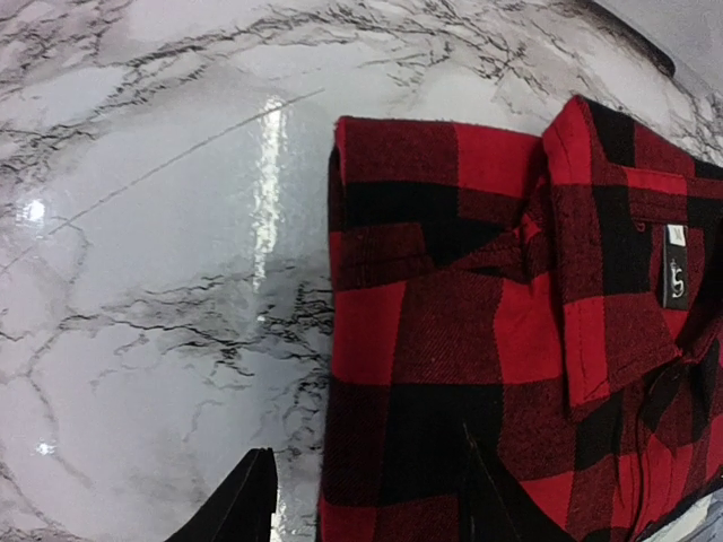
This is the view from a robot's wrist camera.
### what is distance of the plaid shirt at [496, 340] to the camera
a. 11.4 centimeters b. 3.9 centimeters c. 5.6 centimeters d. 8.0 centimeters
a

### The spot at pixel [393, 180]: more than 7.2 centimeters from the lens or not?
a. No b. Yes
b

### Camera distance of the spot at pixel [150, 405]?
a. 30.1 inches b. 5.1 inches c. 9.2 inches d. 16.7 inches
b

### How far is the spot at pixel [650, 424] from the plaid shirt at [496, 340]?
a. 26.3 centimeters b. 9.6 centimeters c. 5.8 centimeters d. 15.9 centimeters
b

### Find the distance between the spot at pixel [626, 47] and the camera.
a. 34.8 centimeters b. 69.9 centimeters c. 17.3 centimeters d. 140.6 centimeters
c

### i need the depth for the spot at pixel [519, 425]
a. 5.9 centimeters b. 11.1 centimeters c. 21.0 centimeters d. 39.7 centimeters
b

